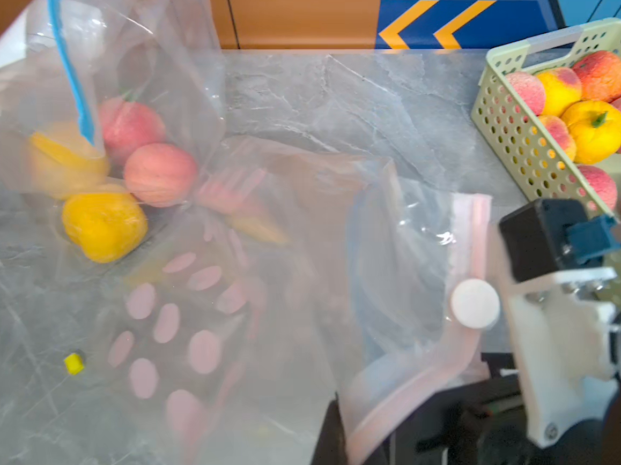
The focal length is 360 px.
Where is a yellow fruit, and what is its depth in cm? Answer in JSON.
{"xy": [592, 118], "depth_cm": 40.1}
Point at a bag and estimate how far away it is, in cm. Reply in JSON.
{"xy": [67, 65], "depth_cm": 22.5}
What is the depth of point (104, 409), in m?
0.295
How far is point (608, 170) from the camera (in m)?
0.437
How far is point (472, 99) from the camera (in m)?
0.484
